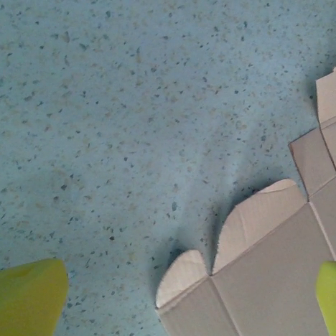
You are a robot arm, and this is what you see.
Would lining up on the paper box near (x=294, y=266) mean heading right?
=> Yes
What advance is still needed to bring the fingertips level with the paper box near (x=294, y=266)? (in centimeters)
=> 9.1
